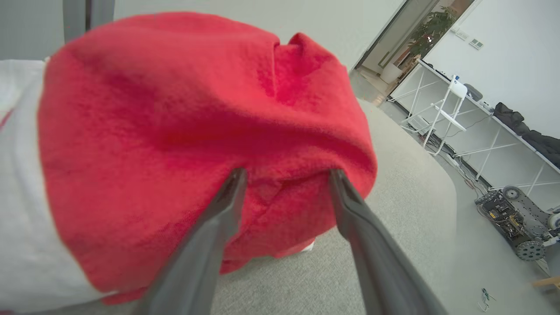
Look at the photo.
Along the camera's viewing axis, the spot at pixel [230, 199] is 3.4 in out.
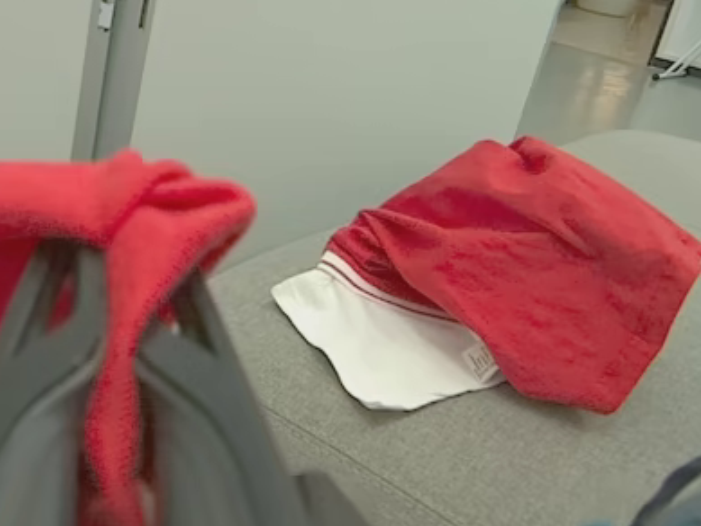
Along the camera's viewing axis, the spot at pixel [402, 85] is 50.1 in out.
